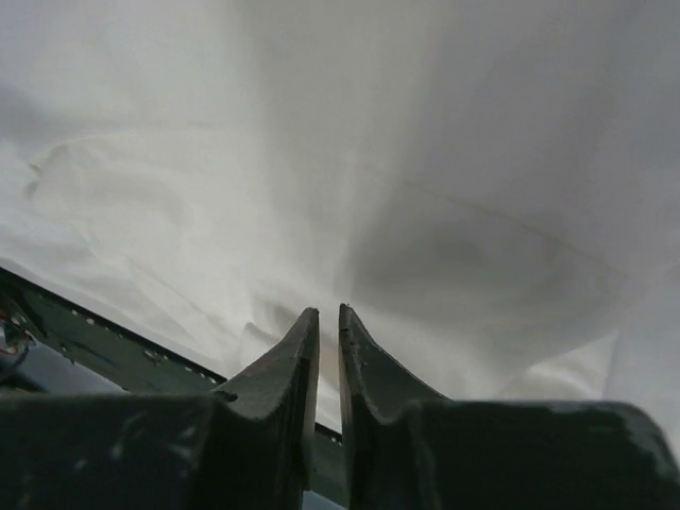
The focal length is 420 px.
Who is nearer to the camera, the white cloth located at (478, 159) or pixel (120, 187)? That's the white cloth located at (478, 159).
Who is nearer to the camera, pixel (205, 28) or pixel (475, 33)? That's pixel (475, 33).
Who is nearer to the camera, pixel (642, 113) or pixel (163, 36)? That's pixel (642, 113).
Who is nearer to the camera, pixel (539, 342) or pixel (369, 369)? That's pixel (369, 369).
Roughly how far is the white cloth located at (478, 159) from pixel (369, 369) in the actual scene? The distance is about 2.4 inches.
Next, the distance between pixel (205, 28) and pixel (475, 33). It comes to 2.9 inches.
